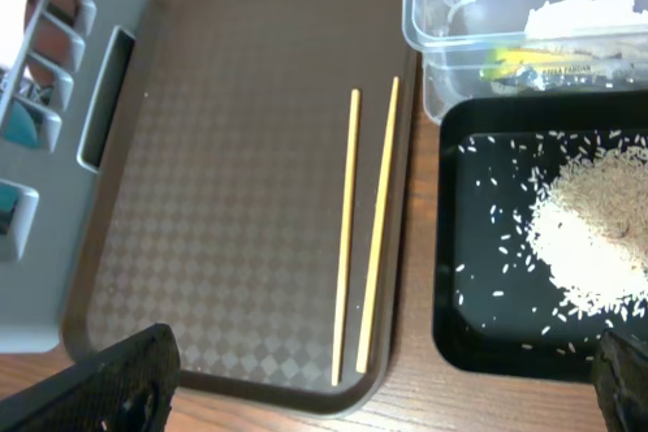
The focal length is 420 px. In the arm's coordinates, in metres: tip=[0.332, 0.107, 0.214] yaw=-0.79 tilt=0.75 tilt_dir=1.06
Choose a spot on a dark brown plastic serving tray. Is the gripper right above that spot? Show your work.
Dark brown plastic serving tray: at (208, 253)
Going straight down, the gripper lands at: (457, 346)
Gap right in the picture: about -0.211 m
Gap up in the picture: about 0.074 m
Picture right, in the arm's axes = (cos(yaw), sin(yaw)) = (cos(-0.79), sin(-0.79)) = (0.704, -0.710)
Picture up, in the arm's axes = (-sin(yaw), cos(yaw)) = (0.710, 0.704)
Move = gap right * picture right + gap up * picture up = -0.211 * (0.704, -0.710) + 0.074 * (0.710, 0.704) = (-0.096, 0.202) m
Target = tip + move = (0.332, 0.107) + (-0.096, 0.202) = (0.236, 0.309) m
Length of the move = sqrt((-0.096)^2 + 0.202^2) = 0.224 m
Lined up (within 0.02 m)? 0.224 >= 0.02, so no
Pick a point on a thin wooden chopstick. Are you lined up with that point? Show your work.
Thin wooden chopstick: at (364, 341)
Going straight down, the gripper lands at: (457, 346)
Gap right in the picture: about -0.066 m
Gap up in the picture: about 0.003 m
Picture right, in the arm's axes = (cos(yaw), sin(yaw)) = (cos(-0.79), sin(-0.79)) = (0.704, -0.710)
Picture up, in the arm's axes = (-sin(yaw), cos(yaw)) = (0.710, 0.704)
Move = gap right * picture right + gap up * picture up = -0.066 * (0.704, -0.710) + 0.003 * (0.710, 0.704) = (-0.044, 0.049) m
Target = tip + move = (0.332, 0.107) + (-0.044, 0.049) = (0.288, 0.156) m
Length of the move = sqrt((-0.044)^2 + 0.049^2) = 0.066 m
Lined up (within 0.02 m)? 0.066 >= 0.02, so no
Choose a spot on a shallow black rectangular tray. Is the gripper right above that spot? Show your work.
Shallow black rectangular tray: at (486, 324)
Going straight down, the gripper lands at: (457, 346)
Gap right in the picture: about 0.020 m
Gap up in the picture: about 0.015 m
Picture right, in the arm's axes = (cos(yaw), sin(yaw)) = (cos(-0.79), sin(-0.79)) = (0.704, -0.710)
Picture up, in the arm's axes = (-sin(yaw), cos(yaw)) = (0.710, 0.704)
Move = gap right * picture right + gap up * picture up = 0.020 * (0.704, -0.710) + 0.015 * (0.710, 0.704) = (0.025, -0.004) m
Target = tip + move = (0.332, 0.107) + (0.025, -0.004) = (0.357, 0.103) m
Length of the move = sqrt(0.025^2 + (-0.004)^2) = 0.025 m
Lined up (within 0.02 m)? 0.025 >= 0.02, so no
